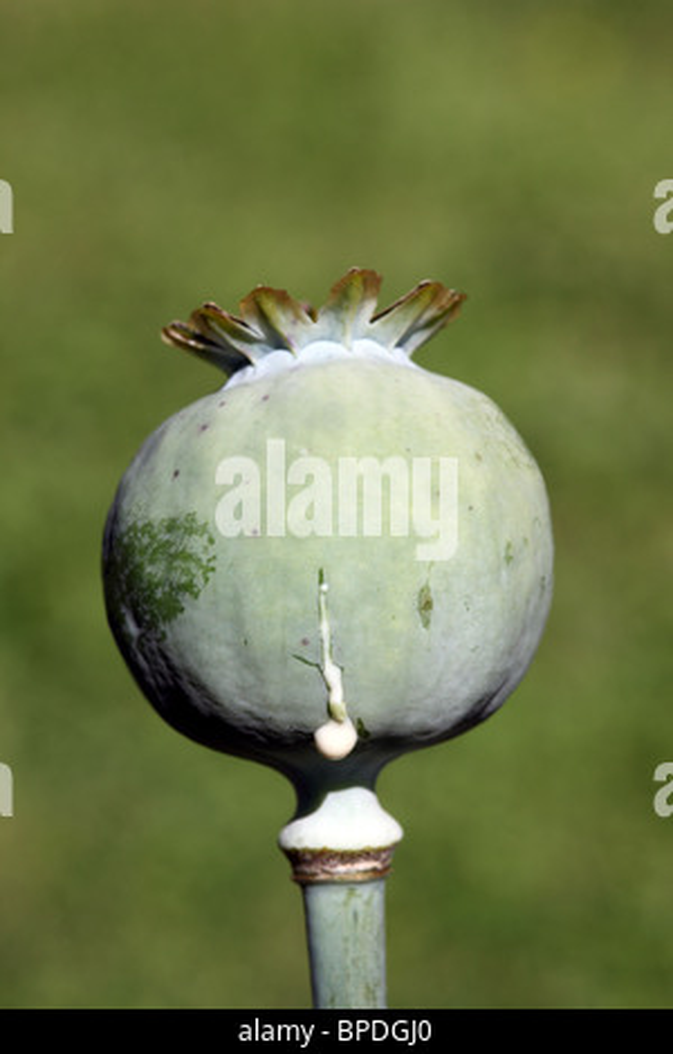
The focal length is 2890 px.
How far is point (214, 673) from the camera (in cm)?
31.9
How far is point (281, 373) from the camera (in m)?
0.330
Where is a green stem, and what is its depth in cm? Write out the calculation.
Pixel: (346, 942)
Edge pixels: (344, 882), (351, 1008)
Size in the image = sqrt((351 - 344)^2 + (1008 - 882)^2) = 126 px
Real size ≈ 1.4 cm
Distance = focal length * real size / size in the image = 2890 * 1.4 / 126 = 32.1 cm
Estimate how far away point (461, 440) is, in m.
0.322
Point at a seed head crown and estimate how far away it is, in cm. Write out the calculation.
Pixel: (312, 324)
Edge pixels: (162, 337), (461, 303)
Size in the image = sqrt((461 - 162)^2 + (337 - 303)^2) = 301 px
Real size ≈ 3.5 cm
Distance = focal length * real size / size in the image = 2890 * 3.5 / 301 = 33.6 cm
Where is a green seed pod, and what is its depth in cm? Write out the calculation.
Pixel: (328, 539)
Edge pixels: (315, 794), (355, 270)
Size in the image = sqrt((355 - 315)^2 + (794 - 270)^2) = 526 px
Real size ≈ 5.8 cm
Distance = focal length * real size / size in the image = 2890 * 5.8 / 526 = 31.9 cm
